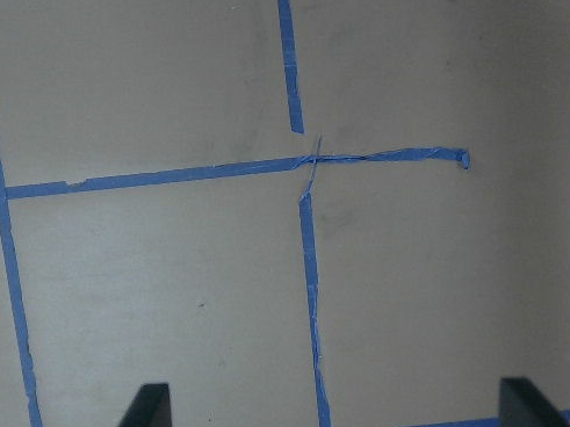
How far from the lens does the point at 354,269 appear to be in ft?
1.464

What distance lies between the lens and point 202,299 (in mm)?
450

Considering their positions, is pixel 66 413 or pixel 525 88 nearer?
pixel 525 88

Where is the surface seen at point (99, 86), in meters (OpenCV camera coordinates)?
(-0.147, -0.101, 0.425)

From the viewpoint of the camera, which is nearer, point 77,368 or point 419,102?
point 419,102

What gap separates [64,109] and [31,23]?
70 mm

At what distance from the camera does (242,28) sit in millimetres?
418

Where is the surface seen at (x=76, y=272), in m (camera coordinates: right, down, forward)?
(-0.172, 0.048, 0.447)

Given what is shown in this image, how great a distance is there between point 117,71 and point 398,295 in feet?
0.953

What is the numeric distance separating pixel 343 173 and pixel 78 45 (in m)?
0.231

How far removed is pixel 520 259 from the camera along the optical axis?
0.445 meters

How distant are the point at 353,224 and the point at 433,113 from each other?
11.0 cm

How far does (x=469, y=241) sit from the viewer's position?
17.42 inches

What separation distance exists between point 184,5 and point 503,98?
26.2cm

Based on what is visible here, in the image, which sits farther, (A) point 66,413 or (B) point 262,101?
(A) point 66,413

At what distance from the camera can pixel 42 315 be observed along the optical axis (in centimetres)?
45.3

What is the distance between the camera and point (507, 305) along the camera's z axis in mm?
450

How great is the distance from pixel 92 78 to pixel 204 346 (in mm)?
236

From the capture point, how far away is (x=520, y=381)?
14.2cm

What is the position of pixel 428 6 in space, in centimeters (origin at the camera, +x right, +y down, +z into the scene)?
(11.2, -16.2, 41.5)

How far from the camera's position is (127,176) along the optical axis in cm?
43.5
